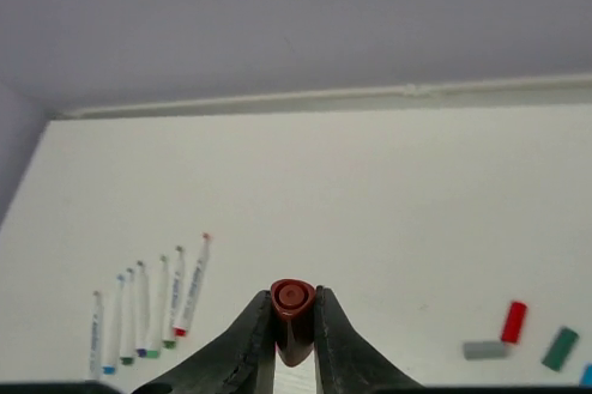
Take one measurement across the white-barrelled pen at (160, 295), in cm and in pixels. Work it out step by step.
Physical size ≈ 11.2 cm
Endpoints: (154, 357), (165, 257)
Size in pixels = √((165 − 154)² + (357 − 257)²) = 101 px
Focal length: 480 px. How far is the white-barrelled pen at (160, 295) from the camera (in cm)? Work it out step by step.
Depth = focal length × physical size ÷ size in pixels = 480 × 11.2 ÷ 101 = 53.2 cm
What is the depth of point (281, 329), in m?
0.130
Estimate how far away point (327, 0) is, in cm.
38.5
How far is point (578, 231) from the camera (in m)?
0.361
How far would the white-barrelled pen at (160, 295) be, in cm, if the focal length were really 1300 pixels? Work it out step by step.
Depth = focal length × physical size ÷ size in pixels = 1300 × 11.2 ÷ 101 = 144.2 cm
